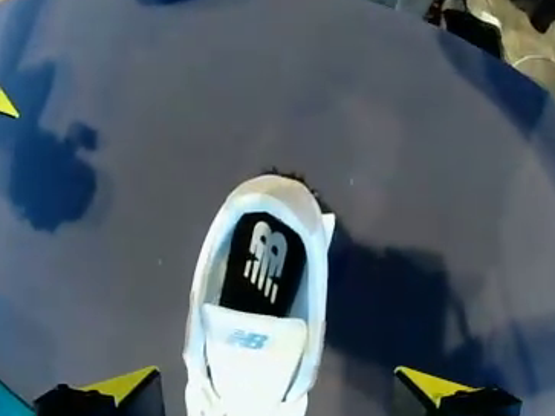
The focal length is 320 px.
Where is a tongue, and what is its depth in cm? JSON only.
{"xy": [253, 349], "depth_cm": 19.7}
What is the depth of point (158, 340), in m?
0.304
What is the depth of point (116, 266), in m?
0.307
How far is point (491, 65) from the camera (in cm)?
27.5
